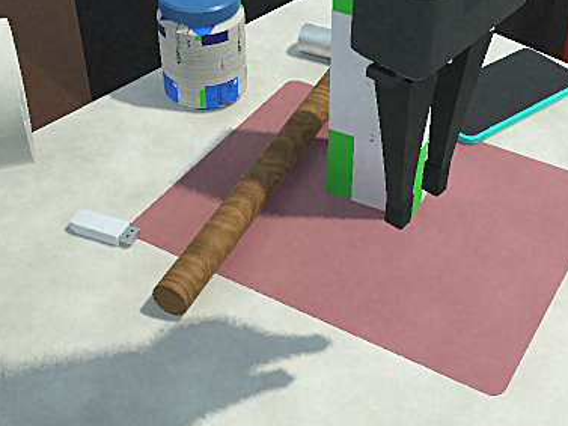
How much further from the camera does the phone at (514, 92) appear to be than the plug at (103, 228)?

12.2cm.

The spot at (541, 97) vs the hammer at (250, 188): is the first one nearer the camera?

No.

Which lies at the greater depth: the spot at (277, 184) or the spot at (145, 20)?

The spot at (145, 20).

